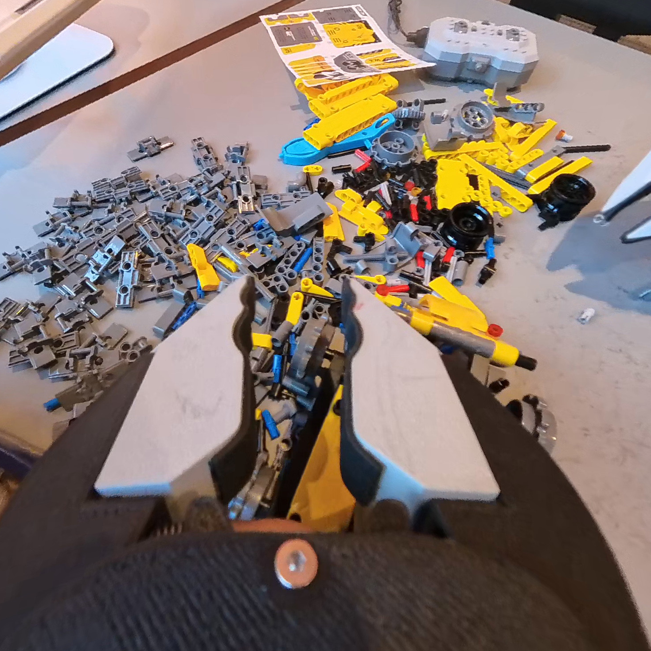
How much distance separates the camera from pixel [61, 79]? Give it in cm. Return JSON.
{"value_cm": 31.6}

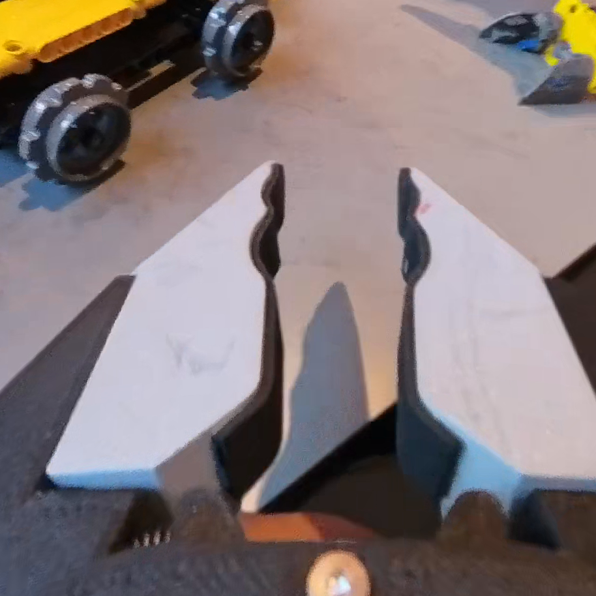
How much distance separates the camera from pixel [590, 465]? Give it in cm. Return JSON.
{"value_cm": 6.5}

